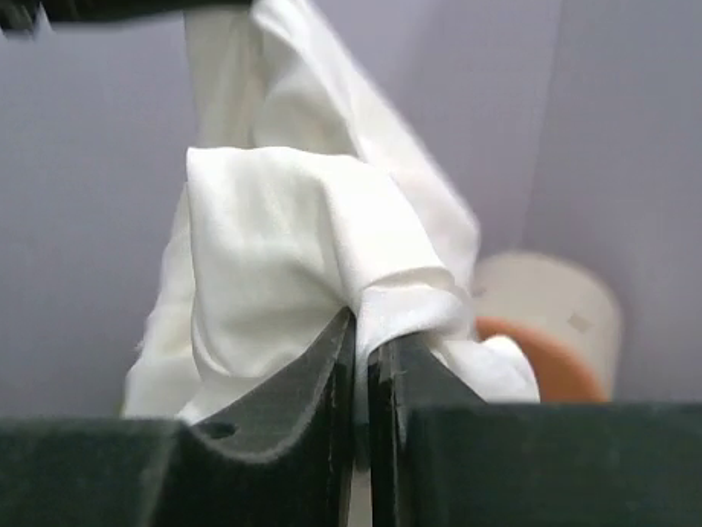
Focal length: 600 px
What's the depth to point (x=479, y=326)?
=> 59.8 centimeters
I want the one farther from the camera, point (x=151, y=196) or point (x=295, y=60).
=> Point (x=151, y=196)
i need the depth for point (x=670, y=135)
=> 60.9 centimeters
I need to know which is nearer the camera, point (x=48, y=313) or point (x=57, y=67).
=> Point (x=57, y=67)
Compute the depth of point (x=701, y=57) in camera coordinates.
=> 56.0 centimeters
